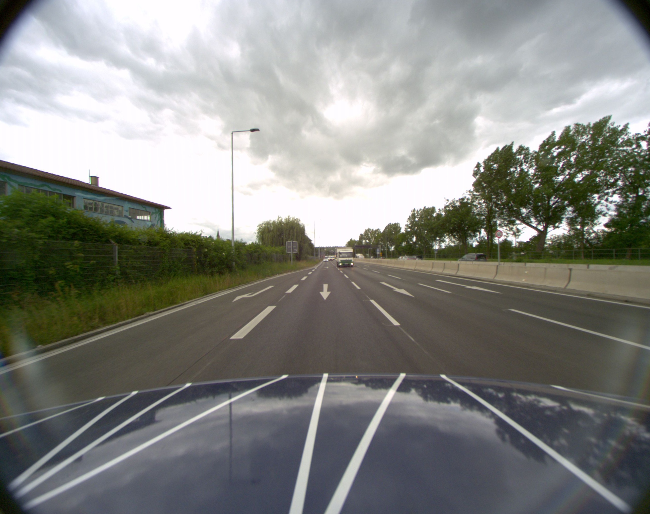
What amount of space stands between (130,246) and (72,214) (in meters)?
1.99

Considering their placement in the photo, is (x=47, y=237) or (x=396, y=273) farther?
(x=396, y=273)

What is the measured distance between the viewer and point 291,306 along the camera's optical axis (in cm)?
798

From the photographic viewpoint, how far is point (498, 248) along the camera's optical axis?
1916 inches

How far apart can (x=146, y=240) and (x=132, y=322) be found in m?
5.40

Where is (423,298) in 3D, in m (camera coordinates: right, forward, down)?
(3.76, 8.84, 1.49)

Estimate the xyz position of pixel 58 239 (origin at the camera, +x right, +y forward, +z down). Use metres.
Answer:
(-8.12, 6.93, -0.60)

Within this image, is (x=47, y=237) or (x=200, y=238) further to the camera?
(x=200, y=238)

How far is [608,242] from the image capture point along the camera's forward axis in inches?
1046

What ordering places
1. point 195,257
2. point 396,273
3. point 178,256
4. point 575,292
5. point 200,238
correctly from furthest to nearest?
point 396,273 > point 200,238 > point 195,257 > point 178,256 > point 575,292

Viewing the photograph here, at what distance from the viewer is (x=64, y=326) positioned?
17.0 feet

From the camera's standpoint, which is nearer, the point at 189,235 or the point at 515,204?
the point at 189,235

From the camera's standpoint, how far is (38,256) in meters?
6.60

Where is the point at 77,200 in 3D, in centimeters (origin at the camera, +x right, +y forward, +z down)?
(-2364, 2170, -562)

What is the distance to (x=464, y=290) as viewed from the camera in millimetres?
10107

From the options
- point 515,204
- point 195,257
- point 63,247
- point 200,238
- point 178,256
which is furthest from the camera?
point 515,204

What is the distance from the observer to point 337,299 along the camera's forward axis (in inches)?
359

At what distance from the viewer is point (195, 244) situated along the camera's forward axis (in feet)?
47.1

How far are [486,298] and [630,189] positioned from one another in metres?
31.5

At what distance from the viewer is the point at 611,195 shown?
30990 millimetres

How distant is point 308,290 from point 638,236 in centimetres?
3643

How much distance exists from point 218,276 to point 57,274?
267 inches

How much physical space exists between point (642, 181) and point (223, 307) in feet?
139
